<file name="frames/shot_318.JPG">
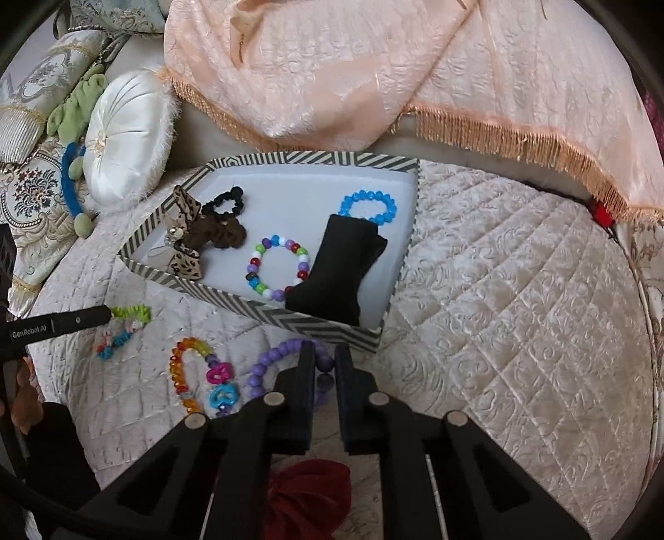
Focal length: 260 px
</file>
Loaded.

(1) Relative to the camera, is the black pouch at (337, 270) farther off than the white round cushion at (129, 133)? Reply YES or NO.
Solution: NO
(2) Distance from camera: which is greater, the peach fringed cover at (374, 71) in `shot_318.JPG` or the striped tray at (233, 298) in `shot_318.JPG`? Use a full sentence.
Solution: Ranking the peach fringed cover at (374, 71) in `shot_318.JPG` and the striped tray at (233, 298) in `shot_318.JPG` by depth, the farther comes out as the peach fringed cover.
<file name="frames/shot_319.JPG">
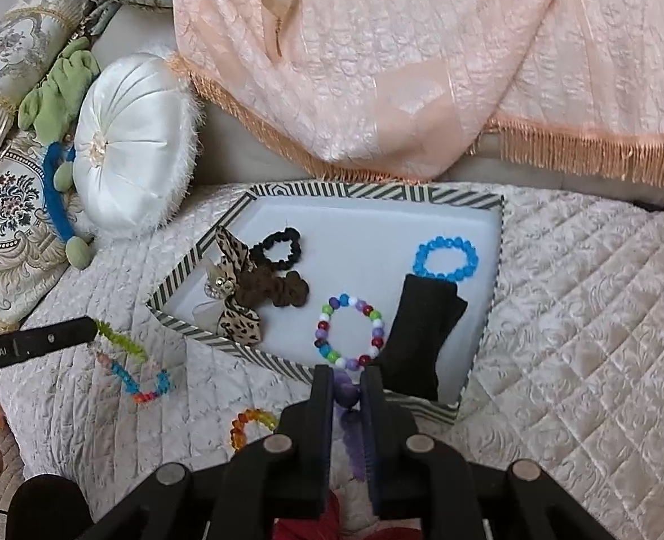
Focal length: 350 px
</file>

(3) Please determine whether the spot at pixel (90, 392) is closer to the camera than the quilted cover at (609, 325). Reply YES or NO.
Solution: NO
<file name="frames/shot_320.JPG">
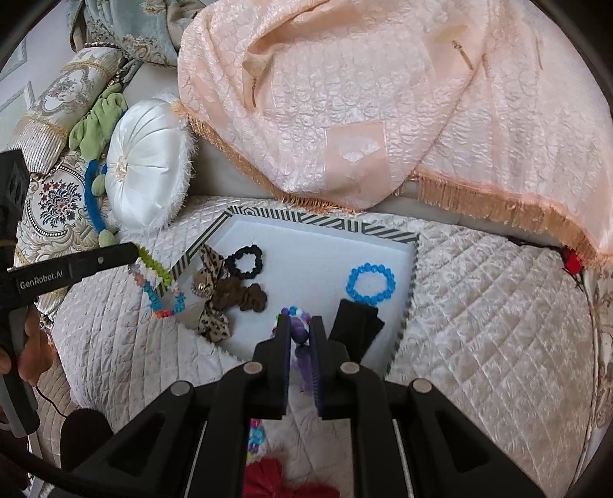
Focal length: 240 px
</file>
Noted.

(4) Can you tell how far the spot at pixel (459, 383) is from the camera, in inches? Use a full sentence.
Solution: In camera coordinates, the spot at pixel (459, 383) has a depth of 6.8 inches.
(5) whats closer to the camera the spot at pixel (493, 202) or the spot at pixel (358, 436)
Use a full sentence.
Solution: Of the spot at pixel (493, 202) and the spot at pixel (358, 436), the lower depth value goes to the spot at pixel (358, 436).
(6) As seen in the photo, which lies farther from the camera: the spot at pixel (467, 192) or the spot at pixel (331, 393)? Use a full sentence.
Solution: Of the spot at pixel (467, 192) and the spot at pixel (331, 393), the one farther from the camera is the spot at pixel (467, 192).
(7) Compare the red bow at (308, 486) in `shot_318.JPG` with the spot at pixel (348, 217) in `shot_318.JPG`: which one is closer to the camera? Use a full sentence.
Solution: The nearer to the camera, of the red bow at (308, 486) in `shot_318.JPG` and the spot at pixel (348, 217) in `shot_318.JPG`, is the red bow at (308, 486) in `shot_318.JPG`.
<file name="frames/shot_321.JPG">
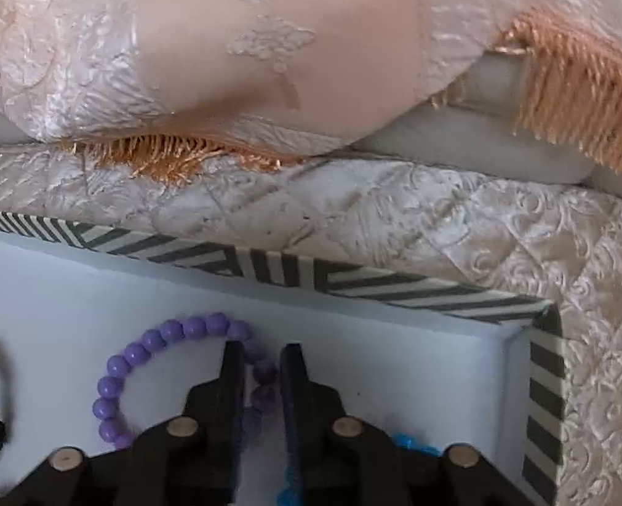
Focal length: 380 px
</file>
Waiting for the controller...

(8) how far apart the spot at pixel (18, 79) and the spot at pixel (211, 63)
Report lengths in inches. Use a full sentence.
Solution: As the crow flies, the spot at pixel (18, 79) to the spot at pixel (211, 63) is 4.1 inches.
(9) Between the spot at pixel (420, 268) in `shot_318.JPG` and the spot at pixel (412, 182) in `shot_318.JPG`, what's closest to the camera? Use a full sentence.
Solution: From the camera's viewpoint, the closer of the spot at pixel (420, 268) in `shot_318.JPG` and the spot at pixel (412, 182) in `shot_318.JPG` is the spot at pixel (420, 268) in `shot_318.JPG`.
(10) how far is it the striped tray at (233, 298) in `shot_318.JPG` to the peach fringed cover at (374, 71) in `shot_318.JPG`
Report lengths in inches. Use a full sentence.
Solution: The estimated distance from the peach fringed cover at (374, 71) in `shot_318.JPG` to the striped tray at (233, 298) in `shot_318.JPG` is 12.6 inches.
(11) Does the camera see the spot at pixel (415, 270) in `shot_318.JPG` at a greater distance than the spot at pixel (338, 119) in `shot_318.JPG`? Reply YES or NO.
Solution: NO
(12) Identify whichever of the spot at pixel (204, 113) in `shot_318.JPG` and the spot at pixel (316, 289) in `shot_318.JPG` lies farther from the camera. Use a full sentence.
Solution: From the camera's viewpoint, the farther of the spot at pixel (204, 113) in `shot_318.JPG` and the spot at pixel (316, 289) in `shot_318.JPG` is the spot at pixel (204, 113) in `shot_318.JPG`.
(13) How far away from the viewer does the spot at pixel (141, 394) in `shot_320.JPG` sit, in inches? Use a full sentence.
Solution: The depth of the spot at pixel (141, 394) in `shot_320.JPG` is 8.9 inches.
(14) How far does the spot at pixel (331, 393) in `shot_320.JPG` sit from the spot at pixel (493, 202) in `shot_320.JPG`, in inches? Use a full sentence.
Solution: Going straight from the spot at pixel (493, 202) in `shot_320.JPG` to the spot at pixel (331, 393) in `shot_320.JPG` covers 13.7 inches.
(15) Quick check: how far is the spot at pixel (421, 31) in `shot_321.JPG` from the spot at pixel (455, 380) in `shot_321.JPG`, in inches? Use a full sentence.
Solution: The vector from the spot at pixel (421, 31) in `shot_321.JPG` to the spot at pixel (455, 380) in `shot_321.JPG` has a length of 4.6 inches.
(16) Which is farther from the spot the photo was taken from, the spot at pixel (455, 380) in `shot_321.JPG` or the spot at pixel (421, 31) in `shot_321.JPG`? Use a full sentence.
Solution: Between the spot at pixel (455, 380) in `shot_321.JPG` and the spot at pixel (421, 31) in `shot_321.JPG`, the one lying at greater depth is the spot at pixel (455, 380) in `shot_321.JPG`.
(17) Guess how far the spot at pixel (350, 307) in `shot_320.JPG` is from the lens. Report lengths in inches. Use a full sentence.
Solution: The camera is separated from the spot at pixel (350, 307) in `shot_320.JPG` by 9.3 inches.
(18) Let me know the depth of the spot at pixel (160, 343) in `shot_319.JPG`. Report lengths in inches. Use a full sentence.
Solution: The range from the camera to the spot at pixel (160, 343) in `shot_319.JPG` is 13.7 inches.
